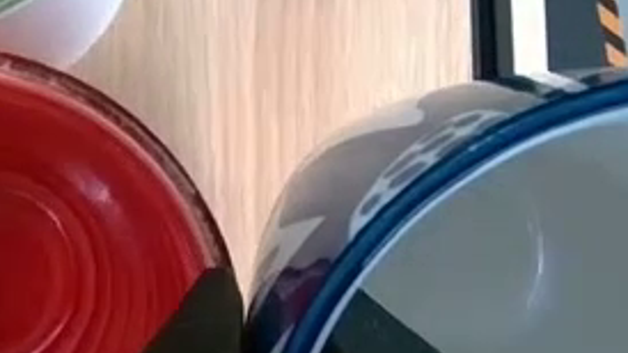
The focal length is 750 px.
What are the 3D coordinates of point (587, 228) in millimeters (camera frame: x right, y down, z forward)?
(45, 9, 134)

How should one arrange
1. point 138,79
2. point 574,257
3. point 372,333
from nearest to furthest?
point 372,333, point 574,257, point 138,79

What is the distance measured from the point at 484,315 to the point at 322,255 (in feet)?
0.21

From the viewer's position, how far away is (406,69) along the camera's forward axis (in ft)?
0.84

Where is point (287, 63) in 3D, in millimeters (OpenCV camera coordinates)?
(-9, -37, 247)

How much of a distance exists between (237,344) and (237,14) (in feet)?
0.59

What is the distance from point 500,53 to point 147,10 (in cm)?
12.2

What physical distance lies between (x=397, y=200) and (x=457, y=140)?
10 mm

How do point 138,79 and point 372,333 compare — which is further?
point 138,79

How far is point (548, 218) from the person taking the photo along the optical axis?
0.444ft

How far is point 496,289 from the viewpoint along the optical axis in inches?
5.40

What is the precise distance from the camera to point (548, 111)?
8.4 centimetres

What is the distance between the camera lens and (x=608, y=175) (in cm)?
12.7

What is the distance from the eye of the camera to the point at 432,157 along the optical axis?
8.4 cm

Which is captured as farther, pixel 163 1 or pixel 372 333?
pixel 163 1

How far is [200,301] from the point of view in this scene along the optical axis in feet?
0.29

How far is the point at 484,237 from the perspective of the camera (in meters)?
0.13

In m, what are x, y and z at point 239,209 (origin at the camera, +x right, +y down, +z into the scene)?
(-0.025, 0.011, 0.241)

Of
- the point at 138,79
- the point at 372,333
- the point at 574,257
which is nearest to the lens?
the point at 372,333

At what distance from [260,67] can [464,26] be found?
72 millimetres

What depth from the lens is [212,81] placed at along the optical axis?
0.24 meters

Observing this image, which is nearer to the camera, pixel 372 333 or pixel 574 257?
pixel 372 333

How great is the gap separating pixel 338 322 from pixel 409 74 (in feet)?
0.60
